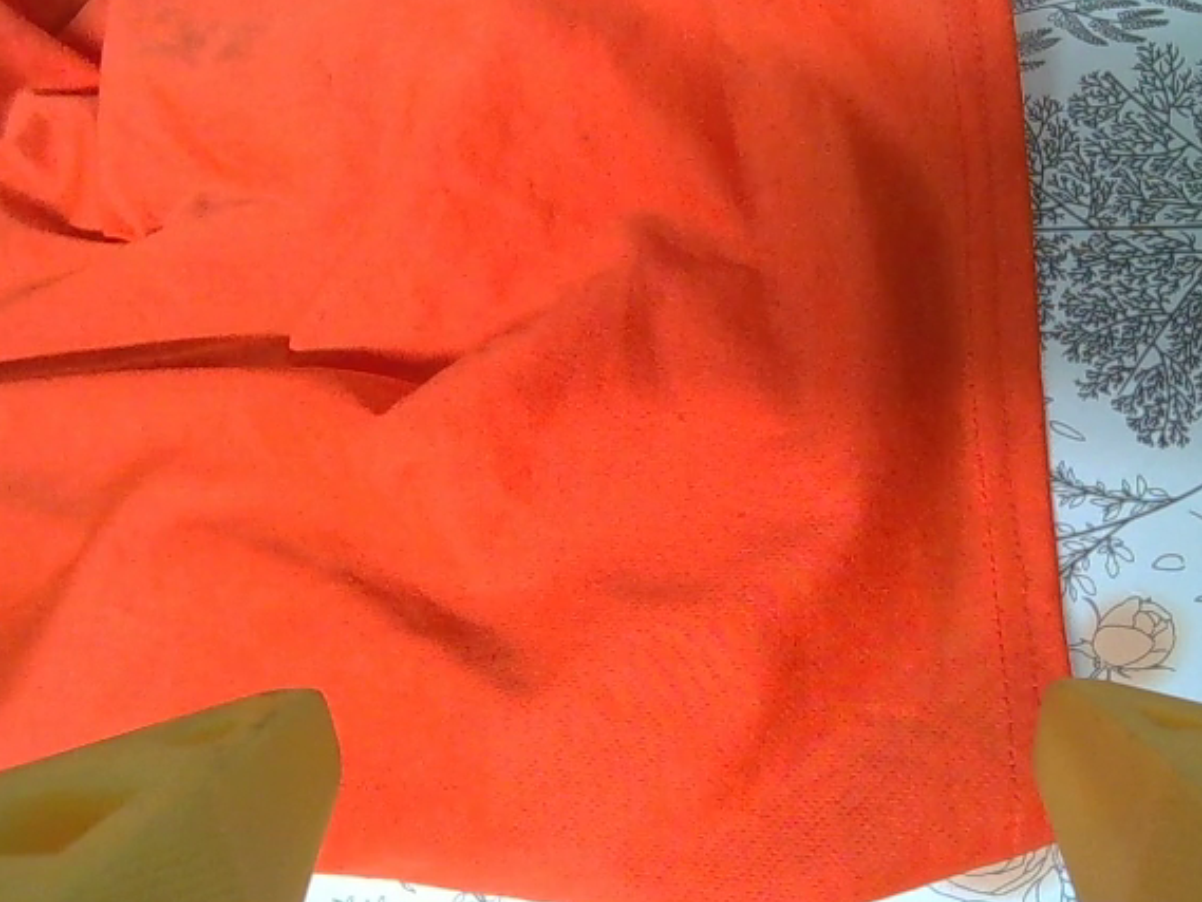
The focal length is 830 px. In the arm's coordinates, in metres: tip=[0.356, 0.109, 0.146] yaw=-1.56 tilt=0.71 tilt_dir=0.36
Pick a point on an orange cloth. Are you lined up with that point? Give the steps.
Orange cloth: pixel (543, 324)
Going straight down, the gripper lands at: (818, 653)
Gap right in the picture ≈ -0.074 m
Gap up in the picture ≈ 0.093 m
Picture right, in the arm's axes = (cos(yaw), sin(yaw)) = (cos(-1.56), sin(-1.56)) = (0.011, -1.000)
Picture up, in the arm's axes = (-sin(yaw), cos(yaw)) = (1.000, 0.011)
Move = gap right × picture right + gap up × picture up = -0.074 × (0.011, -1.000) + 0.093 × (1.000, 0.011) = (0.092, 0.075) m
Goal = tip + move = (0.356, 0.109) + (0.092, 0.075) = (0.448, 0.184) m
Distance to move = √(0.092² + 0.075²) = 0.119 m
Lined up (within 0.02 m)? 0.119 ≥ 0.02, so no
